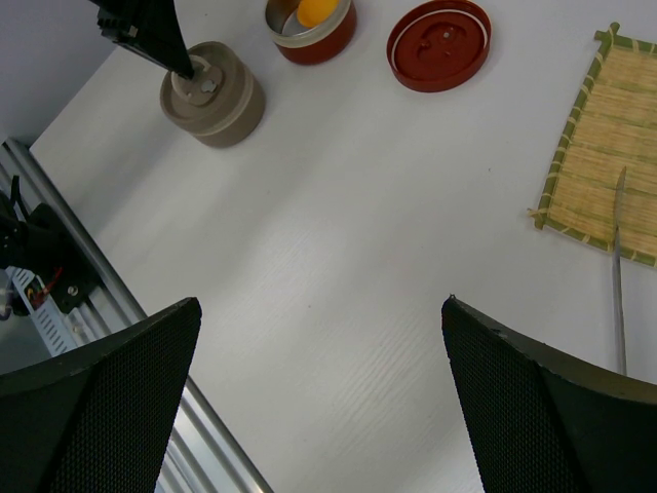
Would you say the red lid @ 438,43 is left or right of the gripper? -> right
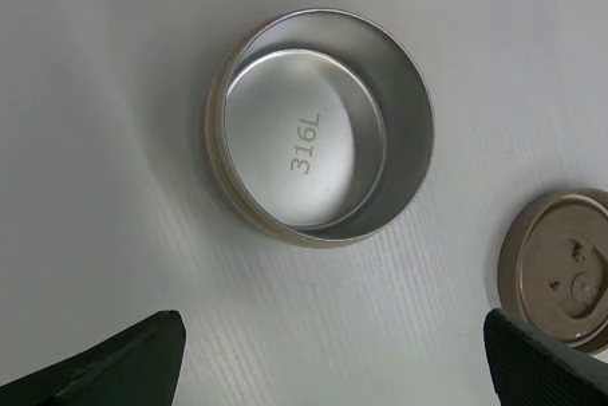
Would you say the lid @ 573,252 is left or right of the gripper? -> right
